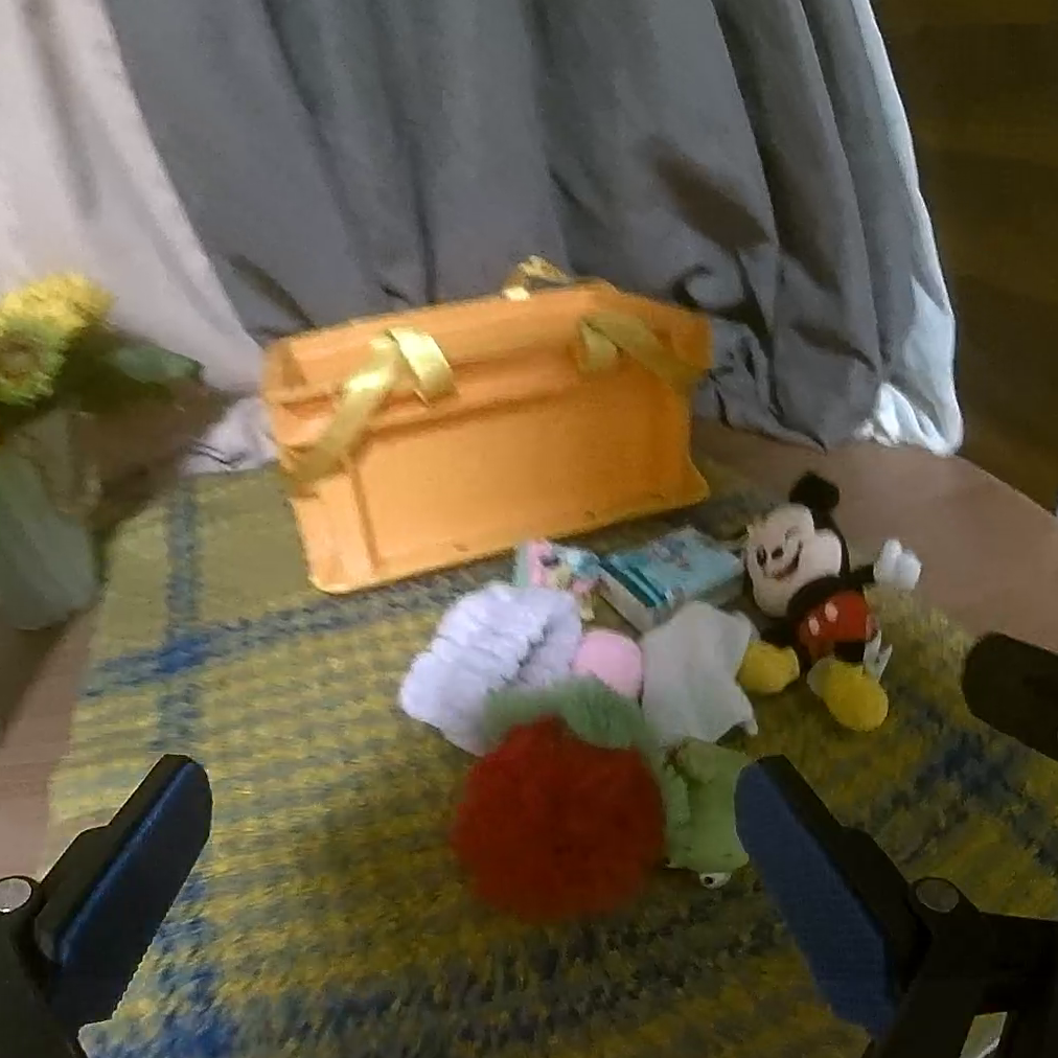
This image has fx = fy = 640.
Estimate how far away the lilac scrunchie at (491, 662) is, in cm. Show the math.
Actual size ≈ 9.5 cm
Edge pixels: (412, 718), (574, 596)
Size in pixels = √((574 − 412)² + (718 − 596)²) = 203 px
Distance from the camera = focal length × actual size ÷ size in pixels = 640 × 9.5 ÷ 203 = 30.0 cm
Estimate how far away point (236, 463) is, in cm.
62.7
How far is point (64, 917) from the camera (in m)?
0.061
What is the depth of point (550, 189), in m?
0.512
